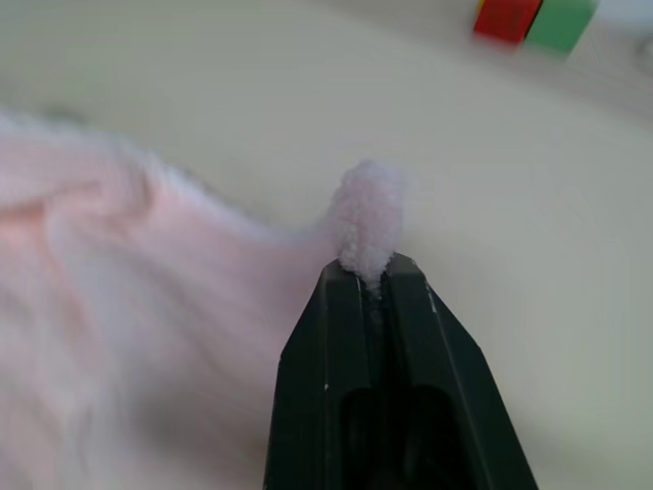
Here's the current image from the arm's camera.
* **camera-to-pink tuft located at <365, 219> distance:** 9.2cm.
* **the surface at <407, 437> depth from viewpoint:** 6.2cm.
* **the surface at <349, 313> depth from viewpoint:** 6.9cm.
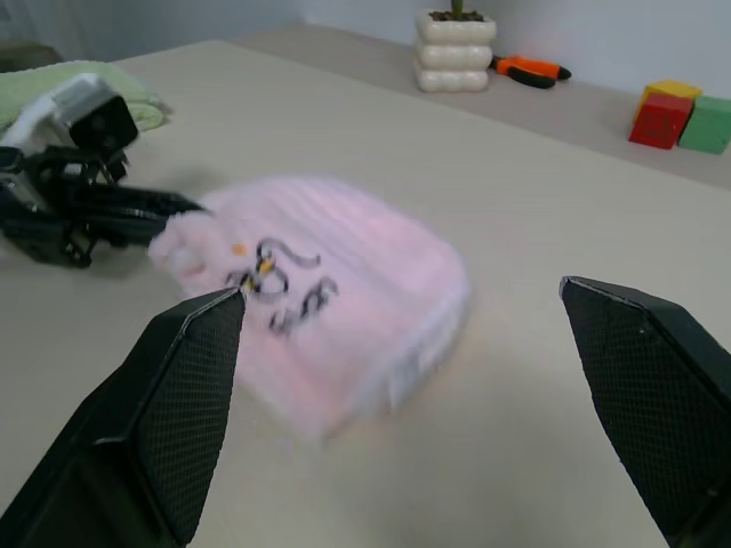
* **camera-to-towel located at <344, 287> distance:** 22.8cm.
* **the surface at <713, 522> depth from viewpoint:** 6.4cm.
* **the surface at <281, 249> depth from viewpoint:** 23.2cm.
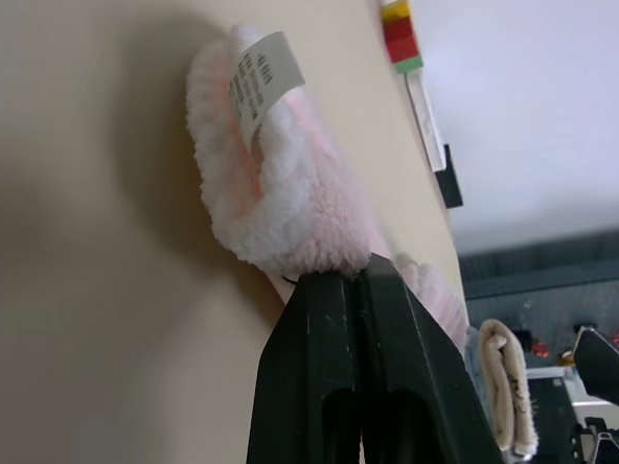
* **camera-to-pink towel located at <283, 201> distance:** 7.4cm.
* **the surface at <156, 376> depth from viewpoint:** 7.9cm.
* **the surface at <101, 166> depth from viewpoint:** 7.9cm.
